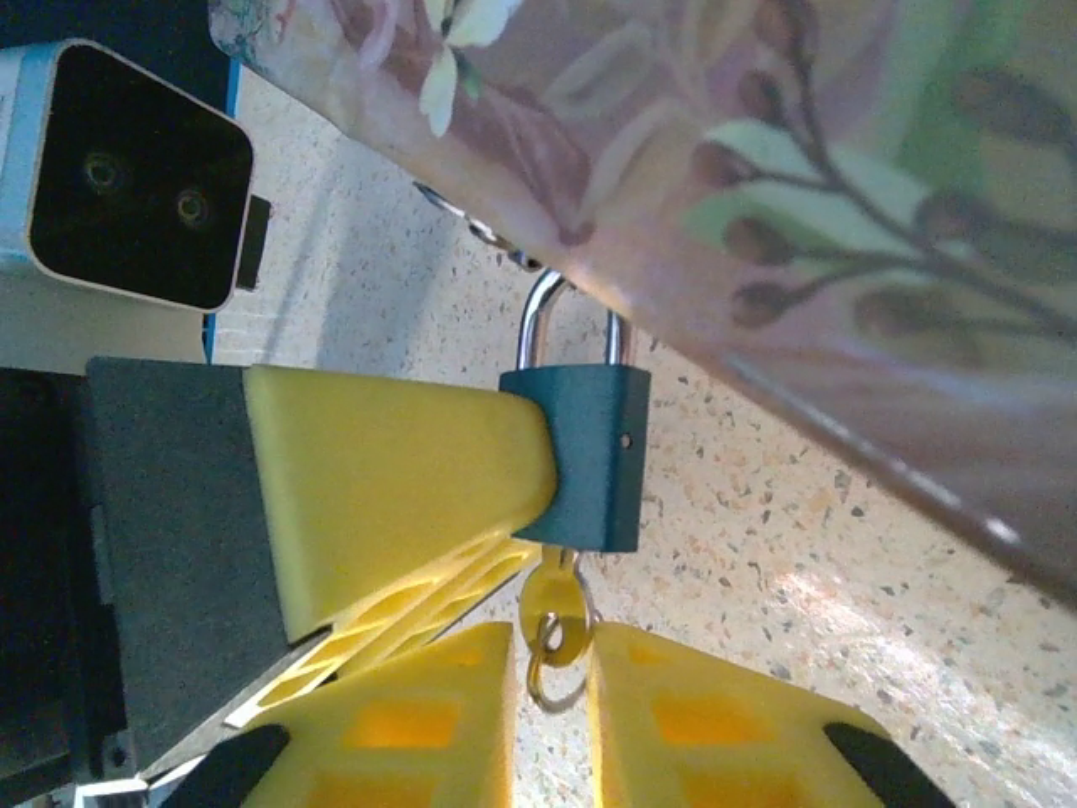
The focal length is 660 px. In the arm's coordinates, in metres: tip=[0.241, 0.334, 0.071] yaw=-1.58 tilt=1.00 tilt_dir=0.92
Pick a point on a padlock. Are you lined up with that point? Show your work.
Padlock: pixel (593, 453)
Going straight down, the gripper lands at: (791, 594)
Gap right in the picture ~ 0.010 m (as if seen from straight overhead; perspective puts the point's pixel left of the landing spot)
Gap up in the picture ~ 0.028 m
Picture right, in the arm's axes = (cos(yaw), sin(yaw)) = (cos(-1.58), sin(-1.58)) = (-0.009, -1.000)
Picture up, in the arm's axes = (-sin(yaw), cos(yaw)) = (1.000, -0.009)
Move = gap right * picture right + gap up * picture up = 0.010 * (-0.009, -1.000) + 0.028 * (1.000, -0.009) = (0.028, -0.010) m
New position = tip + move = (0.241, 0.334) + (0.028, -0.010) = (0.269, 0.324) m
Distance to move = sqrt(0.028**2 + (-0.010)**2) = 0.030 m
Lined up (within 0.02 m)? 0.030 >= 0.02, so no
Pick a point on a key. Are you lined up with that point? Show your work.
Key: pixel (554, 625)
Going straight down, the gripper lands at: (791, 594)
Gap right in the picture ~ 0.001 m
Gap up in the picture ~ 0.005 m (as if seen from straight overhead; perspective puts the point's pixel below the landing spot)
Picture right, in the arm's axes = (cos(yaw), sin(yaw)) = (cos(-1.58), sin(-1.58)) = (-0.009, -1.000)
Picture up, in the arm's axes = (-sin(yaw), cos(yaw)) = (1.000, -0.009)
Move = gap right * picture right + gap up * picture up = 0.001 * (-0.009, -1.000) + 0.005 * (1.000, -0.009) = (0.005, -0.001) m
New position = tip + move = (0.241, 0.334) + (0.005, -0.001) = (0.246, 0.333) m
Distance to move = sqrt(0.005**2 + (-0.001)**2) = 0.005 m
Lined up (within 0.02 m)? 0.005 < 0.02, so yes
